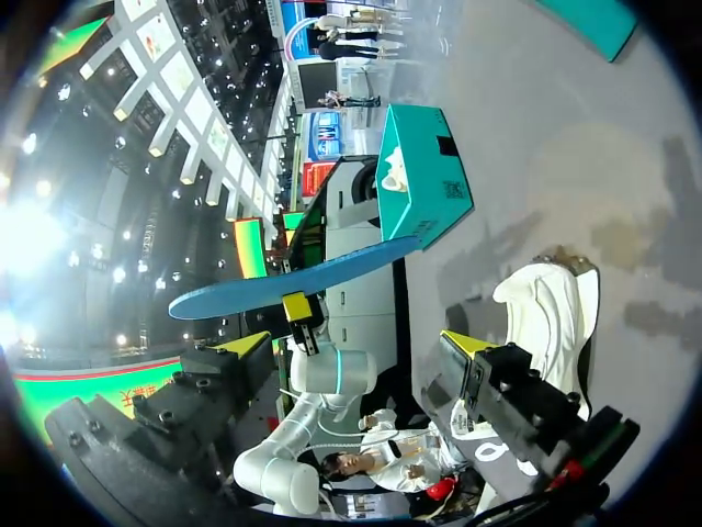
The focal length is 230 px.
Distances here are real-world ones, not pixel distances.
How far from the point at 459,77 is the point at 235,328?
7.04m

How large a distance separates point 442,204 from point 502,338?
28.2 cm

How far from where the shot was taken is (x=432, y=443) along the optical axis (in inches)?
38.33

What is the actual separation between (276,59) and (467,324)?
9.39 meters

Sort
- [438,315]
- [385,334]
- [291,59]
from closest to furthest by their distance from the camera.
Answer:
[438,315]
[385,334]
[291,59]

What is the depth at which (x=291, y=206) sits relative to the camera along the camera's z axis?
6947mm

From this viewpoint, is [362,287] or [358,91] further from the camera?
[358,91]

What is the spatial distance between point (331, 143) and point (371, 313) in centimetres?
572.9

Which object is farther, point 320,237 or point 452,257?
point 320,237

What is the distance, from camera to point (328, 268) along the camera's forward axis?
0.21 m

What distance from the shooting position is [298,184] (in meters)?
6.99

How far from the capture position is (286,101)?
6852 millimetres

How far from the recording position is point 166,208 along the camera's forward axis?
12.725 feet

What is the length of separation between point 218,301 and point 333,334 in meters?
2.50

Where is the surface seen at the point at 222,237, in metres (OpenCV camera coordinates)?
(-3.889, -0.435, 5.953)

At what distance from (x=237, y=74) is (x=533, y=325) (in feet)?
26.93

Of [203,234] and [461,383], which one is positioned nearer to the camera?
[461,383]

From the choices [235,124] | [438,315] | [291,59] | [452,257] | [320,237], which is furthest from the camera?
[235,124]

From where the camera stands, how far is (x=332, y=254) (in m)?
2.76

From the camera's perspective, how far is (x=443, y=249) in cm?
60.8

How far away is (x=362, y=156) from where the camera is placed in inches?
125.29

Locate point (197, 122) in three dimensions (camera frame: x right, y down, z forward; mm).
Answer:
(-3905, -3213, 4083)

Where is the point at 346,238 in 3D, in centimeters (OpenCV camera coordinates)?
(-12.4, -16.9, 282.1)
